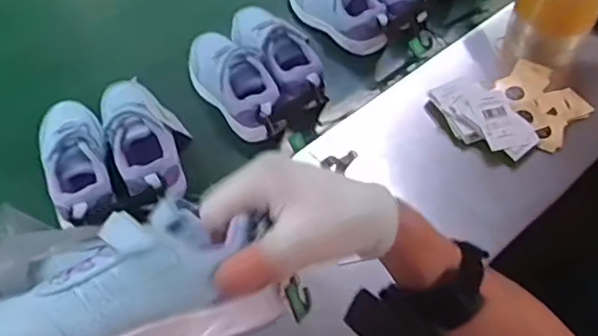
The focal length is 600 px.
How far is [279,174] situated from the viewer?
387mm

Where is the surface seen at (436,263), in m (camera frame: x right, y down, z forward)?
(0.092, 0.064, 0.399)

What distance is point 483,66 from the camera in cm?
77.2

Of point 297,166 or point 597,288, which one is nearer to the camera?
point 297,166

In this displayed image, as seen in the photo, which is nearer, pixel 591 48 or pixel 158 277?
pixel 158 277

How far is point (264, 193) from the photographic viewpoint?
14.70 inches

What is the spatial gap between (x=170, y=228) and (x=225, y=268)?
0.228 feet

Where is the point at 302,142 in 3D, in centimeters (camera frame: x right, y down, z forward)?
(0.5, -3.0, 70.2)

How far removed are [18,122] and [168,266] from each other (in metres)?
0.906

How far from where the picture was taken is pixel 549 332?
0.397 m

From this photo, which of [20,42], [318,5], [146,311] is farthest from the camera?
[20,42]

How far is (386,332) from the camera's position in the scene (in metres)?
0.424

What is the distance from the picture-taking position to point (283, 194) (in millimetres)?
376

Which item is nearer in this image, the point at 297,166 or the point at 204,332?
the point at 204,332

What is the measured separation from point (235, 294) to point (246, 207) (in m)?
0.056

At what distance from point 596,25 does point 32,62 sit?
943mm

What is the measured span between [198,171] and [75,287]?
0.888 meters

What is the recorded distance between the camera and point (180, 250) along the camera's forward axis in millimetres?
334

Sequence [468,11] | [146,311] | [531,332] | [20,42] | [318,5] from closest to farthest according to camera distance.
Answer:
[146,311]
[531,332]
[318,5]
[468,11]
[20,42]

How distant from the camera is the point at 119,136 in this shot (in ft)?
2.197

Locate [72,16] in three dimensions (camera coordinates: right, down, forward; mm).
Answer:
(-425, -285, 1117)

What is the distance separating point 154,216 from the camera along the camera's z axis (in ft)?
1.324

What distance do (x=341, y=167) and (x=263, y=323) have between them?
1.153ft
